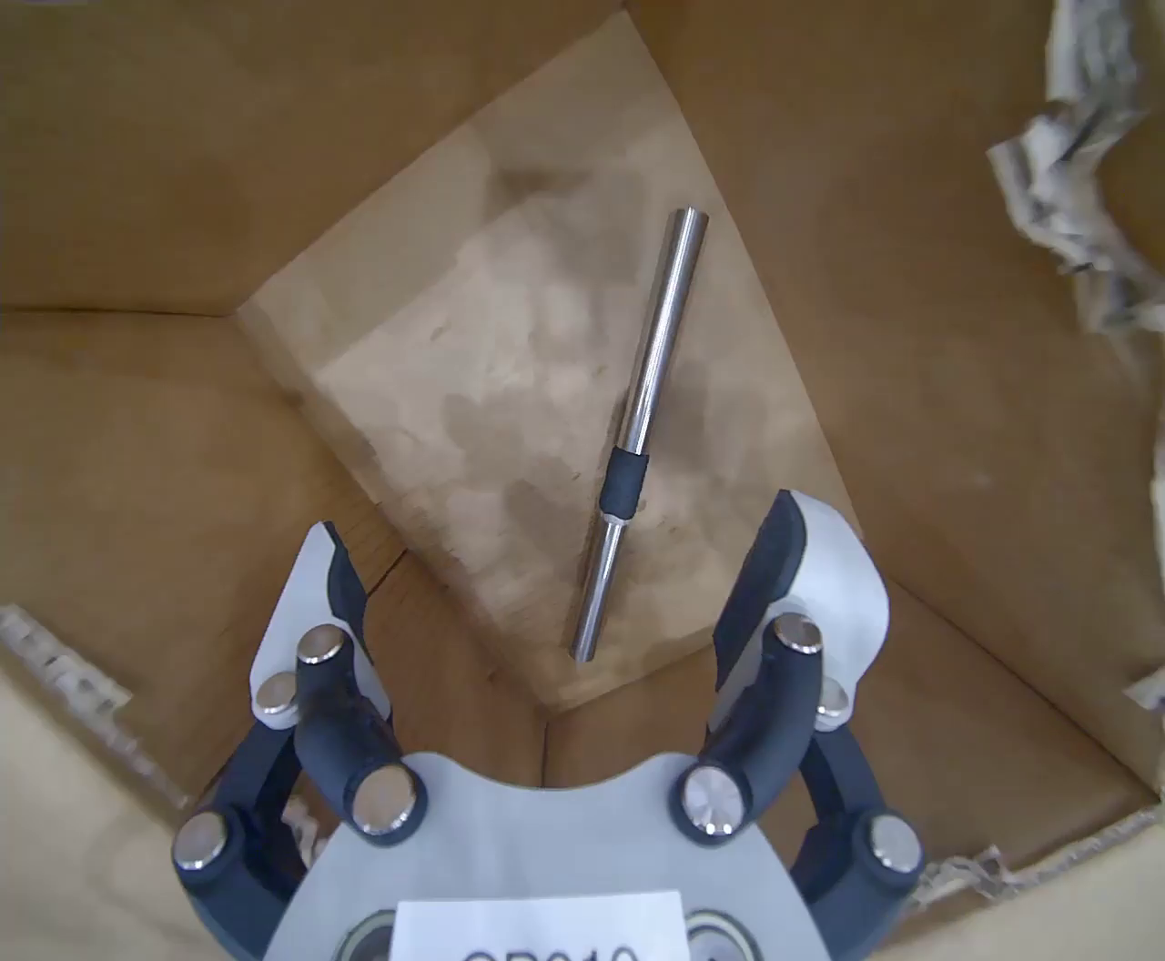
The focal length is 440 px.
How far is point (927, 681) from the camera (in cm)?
17.1
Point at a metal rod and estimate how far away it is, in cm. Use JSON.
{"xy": [637, 438], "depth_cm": 21.2}
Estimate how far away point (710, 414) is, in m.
0.217
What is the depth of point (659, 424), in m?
0.220
